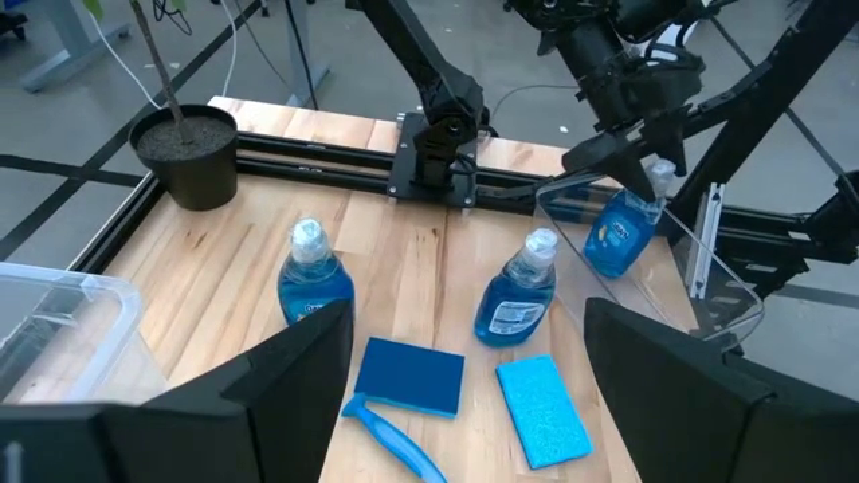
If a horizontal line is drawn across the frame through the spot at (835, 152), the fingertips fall below it.
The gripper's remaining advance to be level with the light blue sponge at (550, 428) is 24 cm.
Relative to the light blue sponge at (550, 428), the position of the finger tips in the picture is higher.
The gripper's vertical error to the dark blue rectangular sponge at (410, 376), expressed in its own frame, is 22 cm down.
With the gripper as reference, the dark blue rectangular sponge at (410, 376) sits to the left.
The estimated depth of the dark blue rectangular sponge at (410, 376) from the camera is 44 cm.
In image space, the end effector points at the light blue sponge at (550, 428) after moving down.
